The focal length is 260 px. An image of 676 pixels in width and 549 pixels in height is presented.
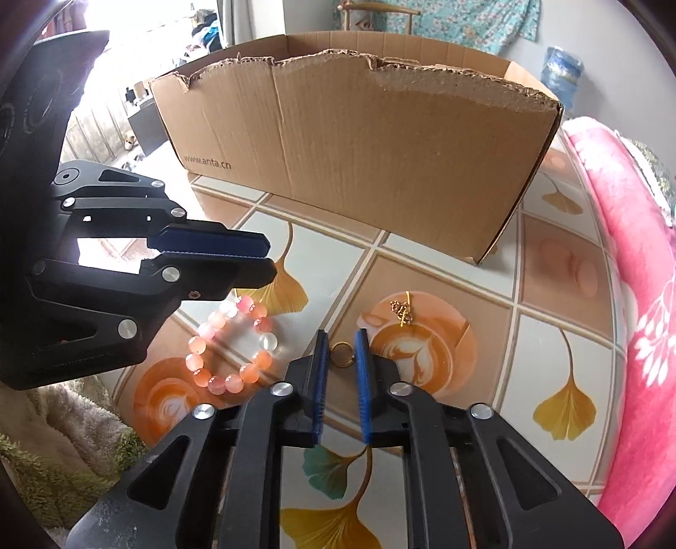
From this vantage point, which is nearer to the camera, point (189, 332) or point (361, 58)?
point (361, 58)

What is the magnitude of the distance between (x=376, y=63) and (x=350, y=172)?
6.8 cm

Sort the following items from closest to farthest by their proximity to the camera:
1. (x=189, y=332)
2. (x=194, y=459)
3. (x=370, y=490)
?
1. (x=194, y=459)
2. (x=370, y=490)
3. (x=189, y=332)

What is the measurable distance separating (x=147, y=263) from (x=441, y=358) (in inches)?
5.41

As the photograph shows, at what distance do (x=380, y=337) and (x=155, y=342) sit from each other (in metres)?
0.135

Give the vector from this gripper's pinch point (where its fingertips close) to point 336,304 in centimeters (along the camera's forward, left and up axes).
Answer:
(1.0, 0.6, 2.2)

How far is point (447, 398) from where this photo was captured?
0.110 meters

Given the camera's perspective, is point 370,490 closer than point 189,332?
Yes

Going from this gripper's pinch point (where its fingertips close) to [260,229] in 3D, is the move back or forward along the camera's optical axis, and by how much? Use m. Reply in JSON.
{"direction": "forward", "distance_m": 0.042}

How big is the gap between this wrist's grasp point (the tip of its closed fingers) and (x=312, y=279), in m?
0.045

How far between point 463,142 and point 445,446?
0.113 m

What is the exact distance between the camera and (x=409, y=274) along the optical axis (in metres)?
0.149

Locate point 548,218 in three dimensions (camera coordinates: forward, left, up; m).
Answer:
(0.173, -0.179, 0.052)

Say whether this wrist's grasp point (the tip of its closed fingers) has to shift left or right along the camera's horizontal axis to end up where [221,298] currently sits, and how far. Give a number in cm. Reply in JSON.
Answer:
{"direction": "left", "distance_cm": 5.1}

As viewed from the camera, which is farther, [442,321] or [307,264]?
[307,264]

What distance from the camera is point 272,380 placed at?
4.61 inches

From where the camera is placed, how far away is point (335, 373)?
0.391 ft

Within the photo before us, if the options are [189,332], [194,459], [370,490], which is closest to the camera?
[194,459]

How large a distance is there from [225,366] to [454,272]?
141mm

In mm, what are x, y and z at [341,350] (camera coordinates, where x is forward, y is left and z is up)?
(125, 2, -36)

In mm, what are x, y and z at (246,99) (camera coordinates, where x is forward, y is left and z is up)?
(120, 59, 107)

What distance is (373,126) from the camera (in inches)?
4.27

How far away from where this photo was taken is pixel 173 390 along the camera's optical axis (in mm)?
110

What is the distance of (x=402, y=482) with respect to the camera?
8.9cm

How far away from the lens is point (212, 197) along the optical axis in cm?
19.5

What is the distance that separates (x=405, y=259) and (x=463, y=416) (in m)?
0.104

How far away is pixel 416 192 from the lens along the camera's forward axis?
13.0cm
